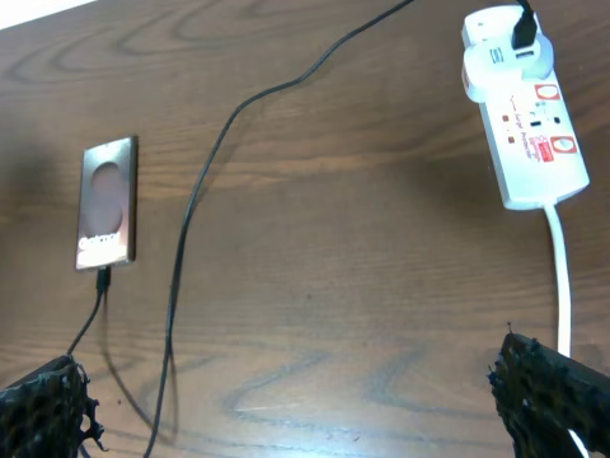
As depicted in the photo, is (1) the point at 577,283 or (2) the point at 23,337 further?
(2) the point at 23,337

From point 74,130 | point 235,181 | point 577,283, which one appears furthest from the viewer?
point 74,130

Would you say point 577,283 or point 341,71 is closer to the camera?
point 577,283

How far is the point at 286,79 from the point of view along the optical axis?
0.48 meters

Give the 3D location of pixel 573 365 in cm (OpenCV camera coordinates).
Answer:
(4.9, 2.5, 7.9)

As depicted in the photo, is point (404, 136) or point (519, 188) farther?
point (404, 136)

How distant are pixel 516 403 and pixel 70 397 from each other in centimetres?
9.6

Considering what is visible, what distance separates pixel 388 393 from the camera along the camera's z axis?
361mm

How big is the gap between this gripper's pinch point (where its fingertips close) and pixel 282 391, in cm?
30.9

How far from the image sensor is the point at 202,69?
20.18 inches

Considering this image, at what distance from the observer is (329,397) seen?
0.37 meters

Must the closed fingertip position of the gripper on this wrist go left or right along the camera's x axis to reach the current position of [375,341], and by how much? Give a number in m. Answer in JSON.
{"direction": "right", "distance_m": 0.070}

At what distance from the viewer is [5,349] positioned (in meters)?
0.46

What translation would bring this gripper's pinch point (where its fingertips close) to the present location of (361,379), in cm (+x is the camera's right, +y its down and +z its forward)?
(5.6, 9.9, 27.4)

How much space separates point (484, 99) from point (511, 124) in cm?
3.3

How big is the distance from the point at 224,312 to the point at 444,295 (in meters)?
0.21

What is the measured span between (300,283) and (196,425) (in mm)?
170

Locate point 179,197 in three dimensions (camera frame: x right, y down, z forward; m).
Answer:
(-0.144, -0.036, 0.466)

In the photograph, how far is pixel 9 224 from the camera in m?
0.52

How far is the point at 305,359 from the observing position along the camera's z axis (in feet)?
1.26

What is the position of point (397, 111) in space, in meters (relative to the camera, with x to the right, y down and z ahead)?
(0.095, -0.123, 0.436)

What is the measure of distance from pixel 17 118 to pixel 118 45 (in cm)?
18.6

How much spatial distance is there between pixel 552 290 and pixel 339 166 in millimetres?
220

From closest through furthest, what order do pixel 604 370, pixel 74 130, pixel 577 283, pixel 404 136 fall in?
pixel 604 370, pixel 577 283, pixel 404 136, pixel 74 130

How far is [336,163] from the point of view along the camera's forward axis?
1.427ft

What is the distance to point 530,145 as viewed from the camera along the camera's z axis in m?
0.37

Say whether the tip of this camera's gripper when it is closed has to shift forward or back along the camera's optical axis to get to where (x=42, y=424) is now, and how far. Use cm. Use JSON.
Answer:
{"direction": "back", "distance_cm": 1.8}
